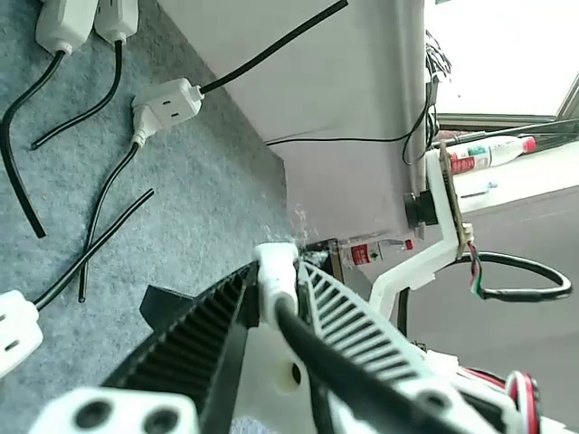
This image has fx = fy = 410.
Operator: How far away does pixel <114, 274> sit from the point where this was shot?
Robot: 27.2 cm.
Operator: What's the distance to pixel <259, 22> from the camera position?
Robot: Close to 50.1 cm.
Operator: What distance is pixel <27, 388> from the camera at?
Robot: Around 19.2 cm.
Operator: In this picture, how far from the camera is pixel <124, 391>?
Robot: Close to 7.8 cm.
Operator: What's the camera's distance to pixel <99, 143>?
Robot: Close to 29.2 cm.
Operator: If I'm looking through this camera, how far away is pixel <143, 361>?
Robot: 8.8 cm.
